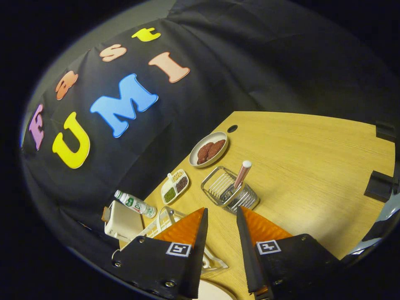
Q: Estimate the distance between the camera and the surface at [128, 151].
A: 0.716 meters
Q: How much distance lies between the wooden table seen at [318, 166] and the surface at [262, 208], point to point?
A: 0.159 meters
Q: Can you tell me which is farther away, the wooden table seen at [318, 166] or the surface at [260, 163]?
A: The surface at [260, 163]
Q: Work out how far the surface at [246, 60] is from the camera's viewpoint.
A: 0.630 meters
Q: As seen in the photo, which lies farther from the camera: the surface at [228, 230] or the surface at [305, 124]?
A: The surface at [305, 124]
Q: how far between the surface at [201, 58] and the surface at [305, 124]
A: 0.878 meters
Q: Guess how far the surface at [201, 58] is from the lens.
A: 0.775 meters
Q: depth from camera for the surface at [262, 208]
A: 0.233 meters
